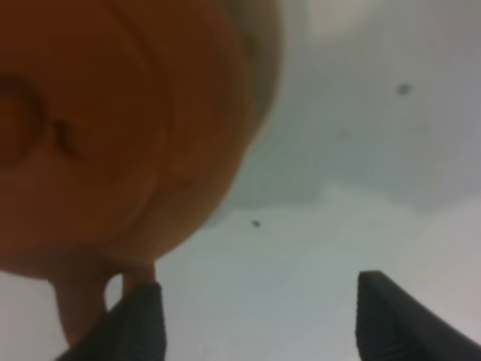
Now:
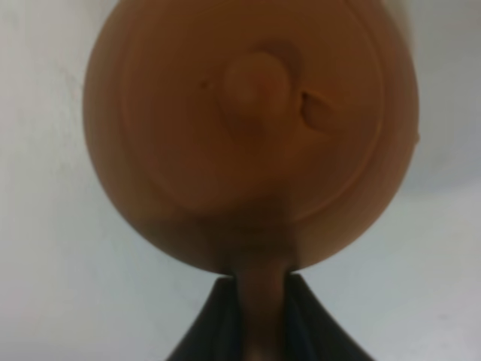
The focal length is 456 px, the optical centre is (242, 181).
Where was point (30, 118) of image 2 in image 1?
out of view
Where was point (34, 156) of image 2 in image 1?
out of view
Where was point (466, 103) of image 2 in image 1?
[385, 61]
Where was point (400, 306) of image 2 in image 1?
[328, 303]
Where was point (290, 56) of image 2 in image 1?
[126, 13]
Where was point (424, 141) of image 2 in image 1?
[336, 112]
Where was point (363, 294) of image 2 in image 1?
[283, 292]
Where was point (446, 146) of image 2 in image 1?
[365, 116]
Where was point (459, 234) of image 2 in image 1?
[391, 220]
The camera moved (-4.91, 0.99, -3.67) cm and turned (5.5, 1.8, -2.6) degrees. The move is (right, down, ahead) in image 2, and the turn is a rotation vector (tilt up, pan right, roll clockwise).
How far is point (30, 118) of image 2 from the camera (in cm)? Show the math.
In image 1: out of view, so can't triangulate
Depth by eye ~ 18.6 cm
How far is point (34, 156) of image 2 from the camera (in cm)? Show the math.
In image 1: out of view, so can't triangulate
Depth by eye ~ 19.2 cm
